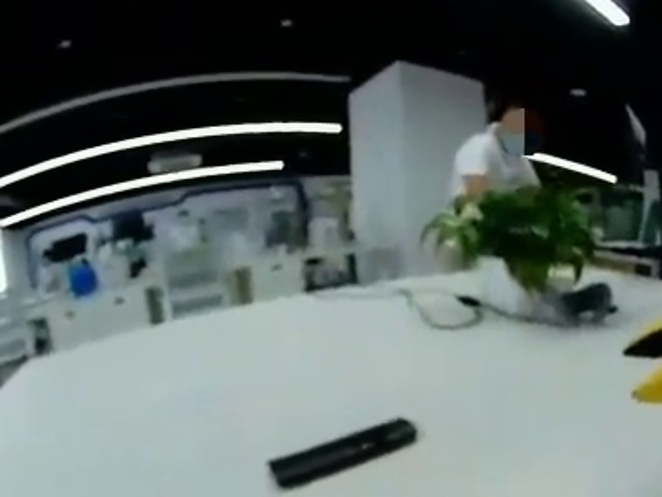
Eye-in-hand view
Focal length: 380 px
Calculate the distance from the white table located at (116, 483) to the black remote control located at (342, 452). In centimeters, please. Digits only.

24.6

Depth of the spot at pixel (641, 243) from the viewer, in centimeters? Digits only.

146.5

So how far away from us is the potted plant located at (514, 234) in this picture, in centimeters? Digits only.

70.2

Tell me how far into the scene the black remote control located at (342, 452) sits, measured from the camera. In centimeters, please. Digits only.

31.7

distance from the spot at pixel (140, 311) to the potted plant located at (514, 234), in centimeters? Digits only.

251.9

